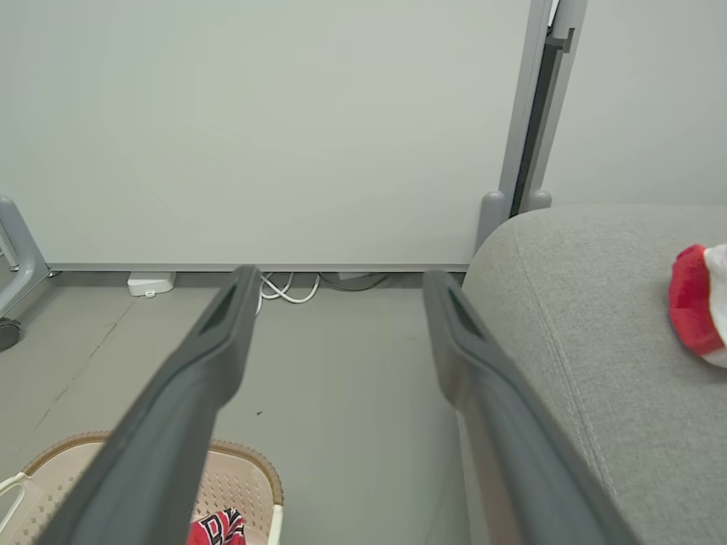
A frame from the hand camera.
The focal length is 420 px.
Camera distance of the spot at (x=130, y=348)?

~76.8 centimeters

Work out how far the spot at (x=1, y=269) is from the spot at (x=657, y=196).

~145.8 centimeters

depth check: the spot at (x=657, y=196) beyond the spot at (x=1, y=269)? (yes/no)

No

distance from camera to the spot at (x=465, y=250)?

~81.7 centimeters

